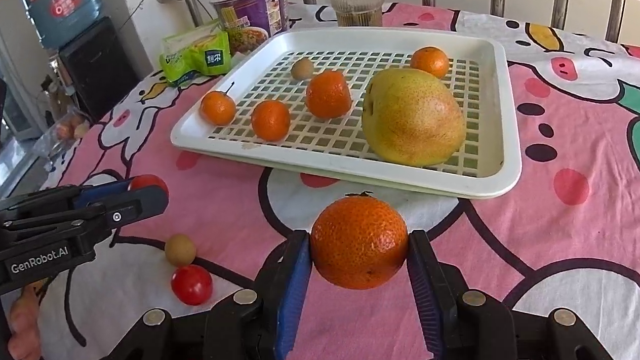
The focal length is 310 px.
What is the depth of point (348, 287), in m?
0.113
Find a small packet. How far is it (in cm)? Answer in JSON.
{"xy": [196, 52], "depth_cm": 39.7}
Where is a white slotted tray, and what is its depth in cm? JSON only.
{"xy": [480, 58], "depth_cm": 34.5}
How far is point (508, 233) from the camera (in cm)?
19.6
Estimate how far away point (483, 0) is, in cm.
135.4
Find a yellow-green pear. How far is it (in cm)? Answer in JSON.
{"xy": [412, 123], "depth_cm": 19.1}
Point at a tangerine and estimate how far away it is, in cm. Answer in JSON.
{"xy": [359, 237], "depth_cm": 10.6}
